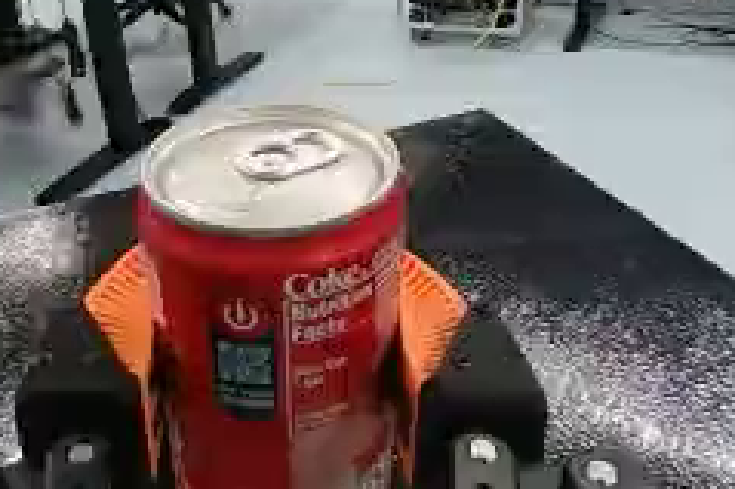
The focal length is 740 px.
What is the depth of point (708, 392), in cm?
30.3
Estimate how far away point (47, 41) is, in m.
3.38
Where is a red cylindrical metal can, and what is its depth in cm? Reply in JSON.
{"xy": [278, 419], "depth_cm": 16.0}
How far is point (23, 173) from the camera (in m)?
2.27
